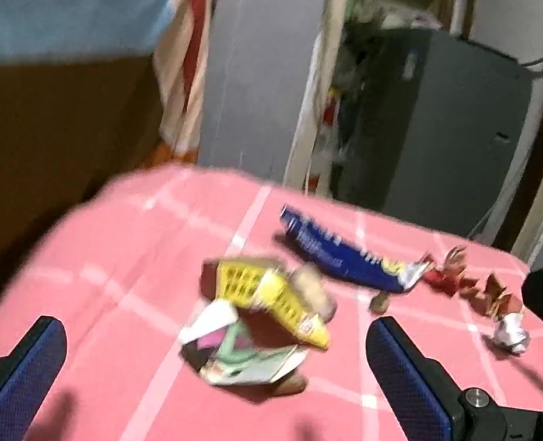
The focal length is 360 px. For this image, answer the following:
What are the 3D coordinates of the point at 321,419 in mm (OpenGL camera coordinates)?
(28, -97, -156)

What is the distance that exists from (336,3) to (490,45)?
123.1 centimetres

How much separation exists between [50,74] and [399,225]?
1.237ft

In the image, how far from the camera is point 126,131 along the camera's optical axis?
0.344m

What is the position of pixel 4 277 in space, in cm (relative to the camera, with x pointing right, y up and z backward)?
(-16.9, -3.8, -18.1)

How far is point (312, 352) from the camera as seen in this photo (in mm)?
198

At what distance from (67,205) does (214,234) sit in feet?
0.406

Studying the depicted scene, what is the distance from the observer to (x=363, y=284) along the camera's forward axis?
28.2 cm

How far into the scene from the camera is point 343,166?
1636mm

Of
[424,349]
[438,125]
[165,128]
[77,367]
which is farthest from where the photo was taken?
[438,125]

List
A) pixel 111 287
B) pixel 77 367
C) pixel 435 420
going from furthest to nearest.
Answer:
pixel 111 287
pixel 77 367
pixel 435 420

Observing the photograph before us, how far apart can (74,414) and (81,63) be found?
20.6cm

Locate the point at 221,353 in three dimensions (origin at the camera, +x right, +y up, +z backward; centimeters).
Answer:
(-2.3, -6.5, -16.6)

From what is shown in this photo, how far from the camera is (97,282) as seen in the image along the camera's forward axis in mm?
172

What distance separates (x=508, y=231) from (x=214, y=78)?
3.023ft

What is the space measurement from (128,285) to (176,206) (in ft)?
0.311

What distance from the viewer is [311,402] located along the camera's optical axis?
0.165 meters

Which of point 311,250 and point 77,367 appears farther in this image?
point 311,250

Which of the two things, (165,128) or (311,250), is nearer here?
(311,250)

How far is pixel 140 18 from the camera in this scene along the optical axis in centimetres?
26.1

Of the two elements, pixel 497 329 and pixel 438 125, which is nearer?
pixel 497 329

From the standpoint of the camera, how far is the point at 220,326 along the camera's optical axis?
176mm

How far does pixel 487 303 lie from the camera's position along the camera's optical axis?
27.6 cm
